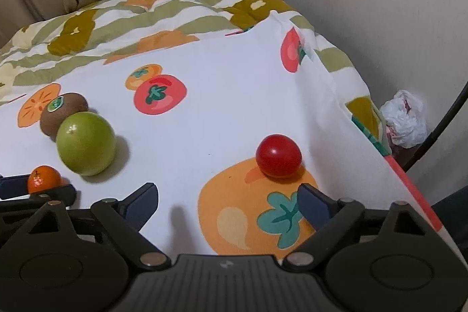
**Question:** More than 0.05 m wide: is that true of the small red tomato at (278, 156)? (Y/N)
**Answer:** N

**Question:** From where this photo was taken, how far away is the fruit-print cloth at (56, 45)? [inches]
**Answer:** 30.7

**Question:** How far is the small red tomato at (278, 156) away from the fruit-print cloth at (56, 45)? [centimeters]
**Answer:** 98.7

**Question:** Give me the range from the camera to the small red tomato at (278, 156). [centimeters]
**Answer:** 17.2

